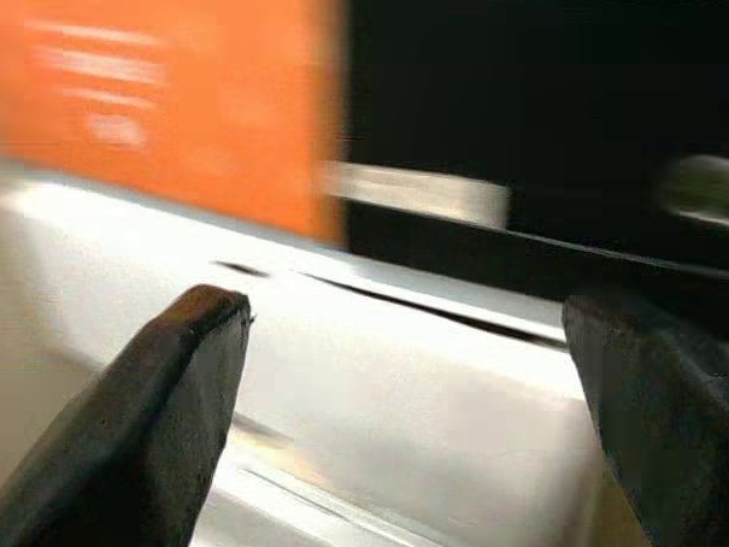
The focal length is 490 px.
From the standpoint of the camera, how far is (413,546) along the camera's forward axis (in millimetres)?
346

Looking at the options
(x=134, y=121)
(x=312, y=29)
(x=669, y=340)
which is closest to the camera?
(x=669, y=340)

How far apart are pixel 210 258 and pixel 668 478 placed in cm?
25.6

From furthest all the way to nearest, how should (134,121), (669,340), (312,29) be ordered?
(134,121)
(312,29)
(669,340)

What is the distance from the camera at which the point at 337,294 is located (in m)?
0.263

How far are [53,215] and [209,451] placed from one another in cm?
31.8

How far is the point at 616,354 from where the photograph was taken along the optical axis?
80 mm

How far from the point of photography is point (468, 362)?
241mm

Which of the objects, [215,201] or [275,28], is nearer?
[275,28]

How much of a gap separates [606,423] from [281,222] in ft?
0.679

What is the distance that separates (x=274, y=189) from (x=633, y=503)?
0.707 ft

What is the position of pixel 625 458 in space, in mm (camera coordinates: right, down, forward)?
(42, 30, 78)

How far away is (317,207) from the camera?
0.818 feet

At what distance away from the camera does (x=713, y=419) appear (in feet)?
0.197

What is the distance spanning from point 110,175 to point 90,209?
3.2 centimetres

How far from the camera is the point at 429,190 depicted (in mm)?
217

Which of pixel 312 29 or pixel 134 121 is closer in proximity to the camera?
pixel 312 29

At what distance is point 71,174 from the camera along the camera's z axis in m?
0.319

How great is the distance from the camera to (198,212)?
0.941 ft

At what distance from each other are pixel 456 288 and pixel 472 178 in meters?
0.057

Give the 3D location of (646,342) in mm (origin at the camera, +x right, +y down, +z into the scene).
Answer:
(42, 10, 71)

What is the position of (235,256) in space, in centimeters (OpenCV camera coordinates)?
(-7.3, -1.0, 27.9)

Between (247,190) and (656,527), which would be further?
(247,190)
